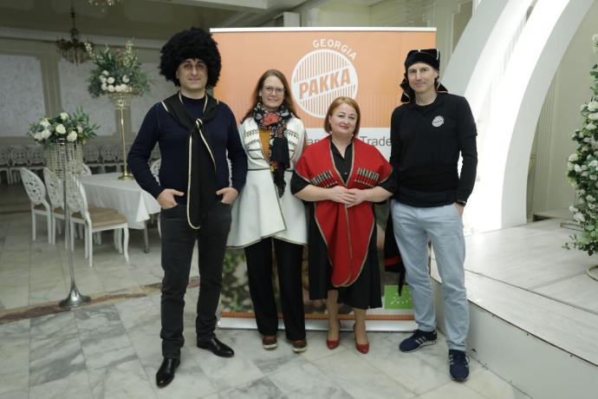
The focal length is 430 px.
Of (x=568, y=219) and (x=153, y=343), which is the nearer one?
(x=153, y=343)

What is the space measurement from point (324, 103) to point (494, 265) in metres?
1.68

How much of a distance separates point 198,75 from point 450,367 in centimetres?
191

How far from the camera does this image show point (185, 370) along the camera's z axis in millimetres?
2254

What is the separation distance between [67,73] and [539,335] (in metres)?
11.4

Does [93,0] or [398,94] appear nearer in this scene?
[398,94]

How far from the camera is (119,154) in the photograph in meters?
10.2

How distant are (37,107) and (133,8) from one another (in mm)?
3672

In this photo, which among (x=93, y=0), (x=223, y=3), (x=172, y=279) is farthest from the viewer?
(x=223, y=3)

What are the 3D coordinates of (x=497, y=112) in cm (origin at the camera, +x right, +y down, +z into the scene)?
(183, -80, 397)

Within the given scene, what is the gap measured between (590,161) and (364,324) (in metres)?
1.78

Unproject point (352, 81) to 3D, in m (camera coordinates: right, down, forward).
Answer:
(0.31, -0.69, 2.55)

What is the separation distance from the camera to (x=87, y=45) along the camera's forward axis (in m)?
5.29

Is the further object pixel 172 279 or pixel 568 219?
pixel 568 219

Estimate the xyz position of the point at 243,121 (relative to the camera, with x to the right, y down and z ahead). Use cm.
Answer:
(-30, -42, 234)

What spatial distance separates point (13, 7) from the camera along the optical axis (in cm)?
830

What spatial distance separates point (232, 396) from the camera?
80.4 inches

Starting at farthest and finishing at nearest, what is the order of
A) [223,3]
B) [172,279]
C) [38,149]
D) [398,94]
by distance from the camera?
[38,149] → [223,3] → [398,94] → [172,279]

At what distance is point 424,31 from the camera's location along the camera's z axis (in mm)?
2496

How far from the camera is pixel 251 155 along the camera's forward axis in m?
2.30

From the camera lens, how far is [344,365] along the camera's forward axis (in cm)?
231

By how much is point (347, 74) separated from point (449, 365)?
1696mm

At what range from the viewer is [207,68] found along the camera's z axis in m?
2.11
